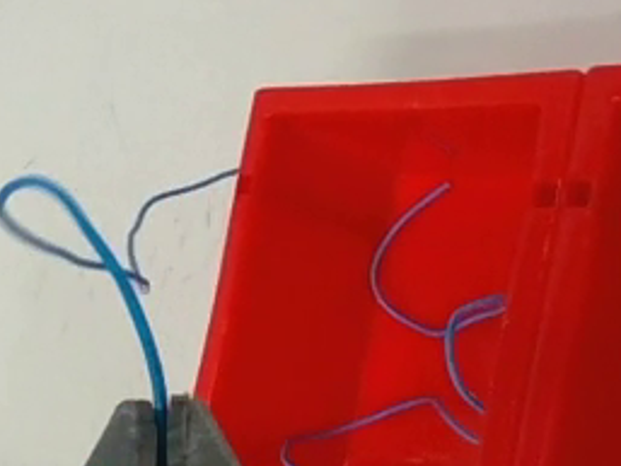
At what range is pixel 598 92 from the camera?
0.284m

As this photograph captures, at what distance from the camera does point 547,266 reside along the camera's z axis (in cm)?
28.1

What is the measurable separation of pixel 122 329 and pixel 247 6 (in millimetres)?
166

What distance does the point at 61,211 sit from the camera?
55.7 centimetres

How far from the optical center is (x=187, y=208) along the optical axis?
1.617 ft

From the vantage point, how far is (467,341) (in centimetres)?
37.6

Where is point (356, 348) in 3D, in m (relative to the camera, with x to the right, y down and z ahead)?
(0.016, 0.044, 0.397)

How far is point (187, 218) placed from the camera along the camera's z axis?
0.491 metres

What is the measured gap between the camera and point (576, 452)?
27.6 cm

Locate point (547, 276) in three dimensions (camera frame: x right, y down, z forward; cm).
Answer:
(6.0, 1.2, 28.0)

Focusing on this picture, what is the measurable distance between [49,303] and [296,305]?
8.74 inches

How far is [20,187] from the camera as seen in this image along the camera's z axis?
58.8 cm

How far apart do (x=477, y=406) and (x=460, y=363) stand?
0.017m

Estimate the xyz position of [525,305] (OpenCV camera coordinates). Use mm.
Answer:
(55, 19, 282)

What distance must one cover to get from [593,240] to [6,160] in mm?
416

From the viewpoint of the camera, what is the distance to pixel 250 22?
1.619ft

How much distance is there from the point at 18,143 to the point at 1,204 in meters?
0.037
